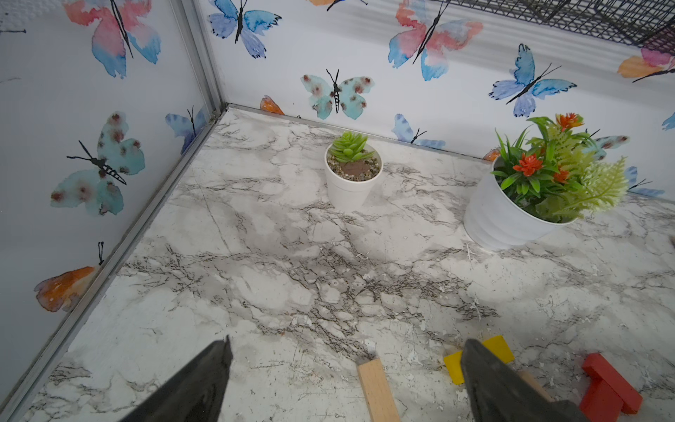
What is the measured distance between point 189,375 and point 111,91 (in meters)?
0.453

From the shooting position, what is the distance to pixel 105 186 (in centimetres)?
36.1

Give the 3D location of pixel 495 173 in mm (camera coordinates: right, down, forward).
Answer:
(227, -58, 347)

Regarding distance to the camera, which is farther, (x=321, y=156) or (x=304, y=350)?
(x=321, y=156)

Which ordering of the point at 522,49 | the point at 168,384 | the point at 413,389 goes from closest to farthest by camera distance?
the point at 168,384 < the point at 413,389 < the point at 522,49

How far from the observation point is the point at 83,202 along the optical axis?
1.095 ft

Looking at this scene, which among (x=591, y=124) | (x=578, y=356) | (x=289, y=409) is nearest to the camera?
(x=289, y=409)

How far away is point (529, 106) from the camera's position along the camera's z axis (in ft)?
1.556

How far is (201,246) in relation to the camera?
0.355m

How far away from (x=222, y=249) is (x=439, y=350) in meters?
0.339

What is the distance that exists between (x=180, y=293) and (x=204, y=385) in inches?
11.76

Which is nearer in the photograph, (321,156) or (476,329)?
(476,329)

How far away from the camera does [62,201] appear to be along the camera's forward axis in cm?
30.9

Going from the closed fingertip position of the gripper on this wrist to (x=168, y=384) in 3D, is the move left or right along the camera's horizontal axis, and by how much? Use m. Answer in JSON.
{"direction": "left", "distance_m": 0.051}

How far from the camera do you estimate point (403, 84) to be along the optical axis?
479 mm

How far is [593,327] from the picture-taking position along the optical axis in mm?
371

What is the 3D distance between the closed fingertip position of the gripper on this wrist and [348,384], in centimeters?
24.2

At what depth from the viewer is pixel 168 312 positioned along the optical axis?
0.999 feet

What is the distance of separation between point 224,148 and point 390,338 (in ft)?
1.416

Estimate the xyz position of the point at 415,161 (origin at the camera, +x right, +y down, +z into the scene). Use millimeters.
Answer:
(162, -109, 516)

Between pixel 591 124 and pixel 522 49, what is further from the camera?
pixel 591 124

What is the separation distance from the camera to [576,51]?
40.0 cm

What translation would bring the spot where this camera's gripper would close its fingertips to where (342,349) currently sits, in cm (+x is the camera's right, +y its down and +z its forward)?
(0.2, 11.3, 21.4)

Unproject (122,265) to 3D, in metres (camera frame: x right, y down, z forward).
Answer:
(-0.305, 0.066, 0.329)

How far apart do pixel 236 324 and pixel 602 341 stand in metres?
0.543

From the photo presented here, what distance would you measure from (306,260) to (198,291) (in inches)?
5.91

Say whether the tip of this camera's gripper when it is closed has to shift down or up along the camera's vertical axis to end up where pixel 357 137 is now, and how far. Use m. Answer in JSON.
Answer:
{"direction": "up", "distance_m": 0.160}
